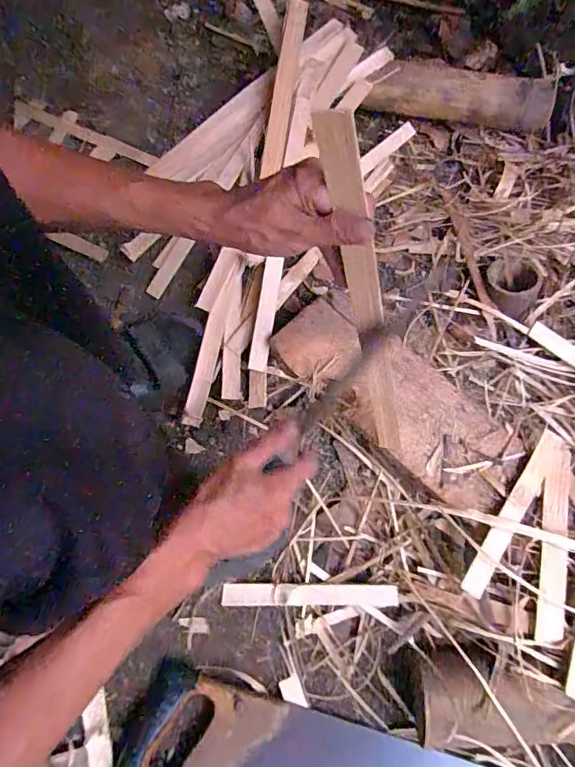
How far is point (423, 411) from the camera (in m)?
0.57
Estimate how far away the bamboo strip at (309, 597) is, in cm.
54.9
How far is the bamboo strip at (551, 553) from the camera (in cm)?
51.9
